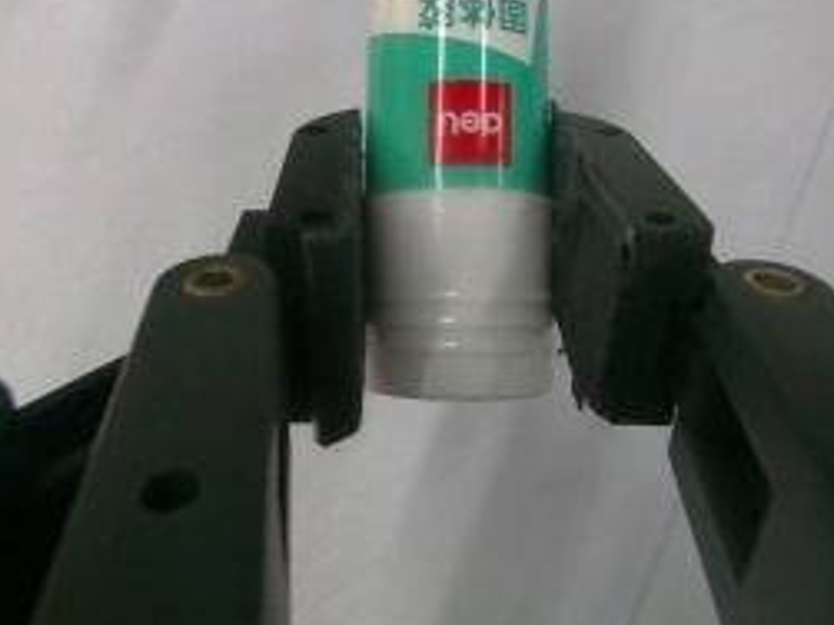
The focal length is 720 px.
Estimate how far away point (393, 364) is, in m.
0.08
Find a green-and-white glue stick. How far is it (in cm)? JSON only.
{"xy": [456, 94], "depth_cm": 8.5}
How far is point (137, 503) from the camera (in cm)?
4.7
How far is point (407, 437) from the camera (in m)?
0.16
